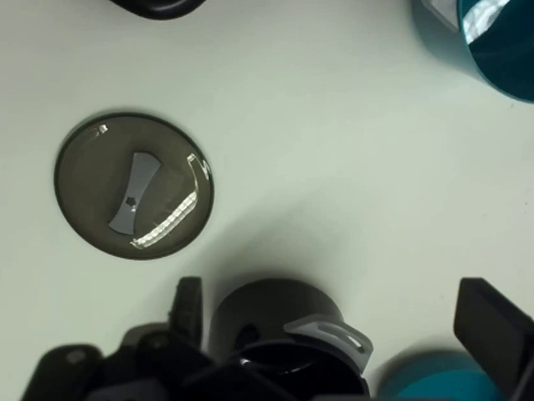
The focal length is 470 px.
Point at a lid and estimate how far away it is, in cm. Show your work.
Position in the image: (132, 174)
Opposite edges: (55, 186), (212, 186)
Size in the image = 212 - 55 = 157 px
Physical size: about 11.2 cm
Distance from the camera = focal length * physical size / size in the image = 470 * 11.2 / 157 = 33.5 cm
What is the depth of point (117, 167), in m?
0.332
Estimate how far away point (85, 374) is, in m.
0.102
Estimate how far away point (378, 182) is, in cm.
35.0
